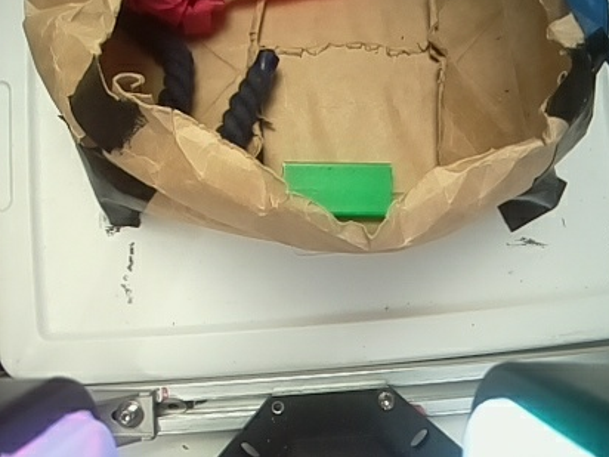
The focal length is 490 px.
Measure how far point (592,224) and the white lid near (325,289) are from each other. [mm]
167 millimeters
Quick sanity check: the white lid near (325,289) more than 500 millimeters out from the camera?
No
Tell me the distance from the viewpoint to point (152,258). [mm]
288 millimeters
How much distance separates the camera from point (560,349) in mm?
294 millimeters
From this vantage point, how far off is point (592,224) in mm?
300 millimeters
